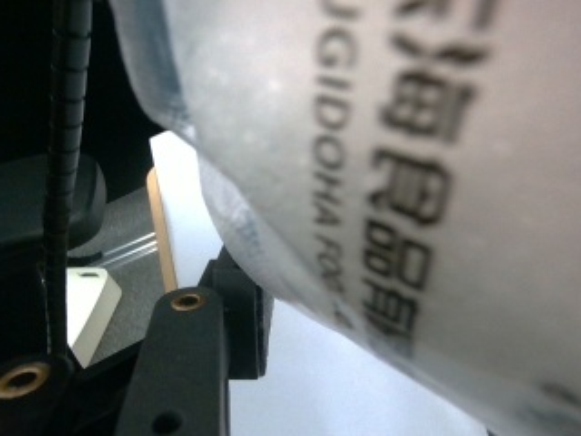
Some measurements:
> When you look at this picture and think about how far things are from the camera, which would you say is nearer, point (102, 253) or point (15, 222)?
point (15, 222)
> Estimate how far from the lens point (124, 218) is. In metres, please. Just the number.
1.386
> Estimate the true distance between point (102, 253) and point (284, 367). In metres, please. Just the number.
1.248
> Which one is deeper in the image, point (284, 367) or point (193, 340)?
point (284, 367)
